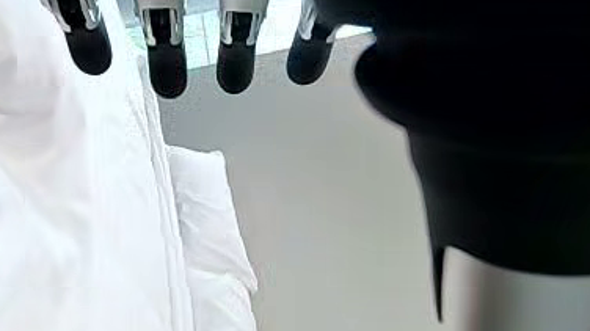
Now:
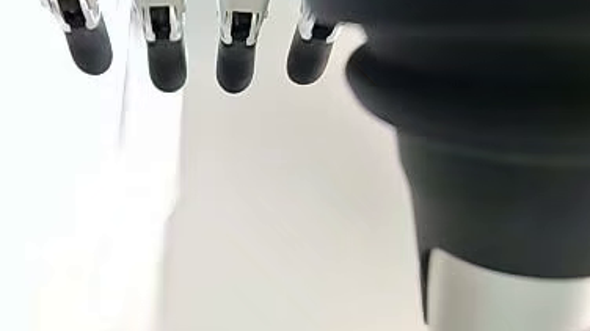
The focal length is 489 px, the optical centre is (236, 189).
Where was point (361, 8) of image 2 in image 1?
on the gripper
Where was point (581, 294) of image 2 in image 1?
on the gripper
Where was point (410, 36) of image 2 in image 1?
on the gripper
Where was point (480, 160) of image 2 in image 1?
on the gripper
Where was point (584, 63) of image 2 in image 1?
on the gripper
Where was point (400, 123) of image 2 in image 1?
on the gripper
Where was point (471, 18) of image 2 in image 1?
on the gripper
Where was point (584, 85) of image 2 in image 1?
on the gripper
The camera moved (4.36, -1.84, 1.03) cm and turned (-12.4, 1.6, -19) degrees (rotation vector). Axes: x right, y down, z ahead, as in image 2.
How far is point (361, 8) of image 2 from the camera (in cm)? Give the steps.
Match in image 1: it moves with the camera, so can't triangulate
Depth ≈ 7.0 cm
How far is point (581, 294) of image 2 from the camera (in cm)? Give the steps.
Match in image 1: it moves with the camera, so can't triangulate
Depth ≈ 10.7 cm
